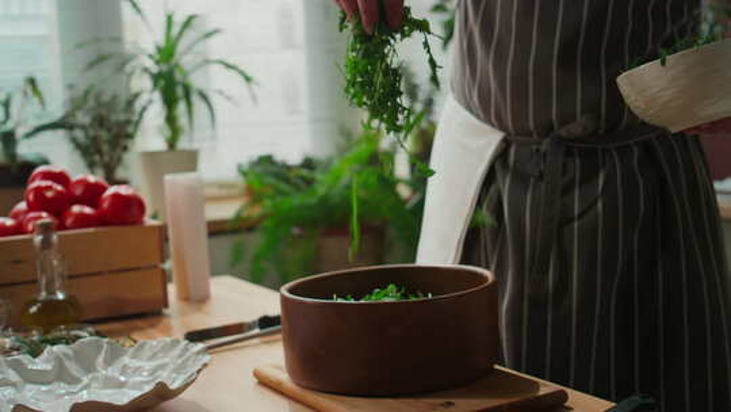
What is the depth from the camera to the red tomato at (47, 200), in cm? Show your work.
Edge pixels: (24, 198), (70, 198)
Physical size across the line of sight ~ 8.3 cm
Size in pixels = 70 - 24 = 46 px
Focal length ~ 880 px
Depth = focal length * physical size / size in pixels = 880 * 8.3 / 46 = 158.8 cm
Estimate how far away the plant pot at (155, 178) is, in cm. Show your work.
Edge pixels: (162, 150), (162, 220)
Physical size across the line of sight ~ 19.9 cm
Size in pixels = 220 - 150 = 70 px
Depth = focal length * physical size / size in pixels = 880 * 19.9 / 70 = 250.2 cm
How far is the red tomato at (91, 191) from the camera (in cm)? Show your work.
Edge pixels: (68, 187), (108, 187)
Physical size across the line of sight ~ 7.4 cm
Size in pixels = 108 - 68 = 40 px
Depth = focal length * physical size / size in pixels = 880 * 7.4 / 40 = 162.8 cm
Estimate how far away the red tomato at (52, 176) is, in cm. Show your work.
Edge pixels: (28, 178), (71, 179)
Physical size across the line of sight ~ 8.0 cm
Size in pixels = sqrt((71 - 28)**2 + (179 - 178)**2) = 43 px
Depth = focal length * physical size / size in pixels = 880 * 8.0 / 43 = 163.7 cm
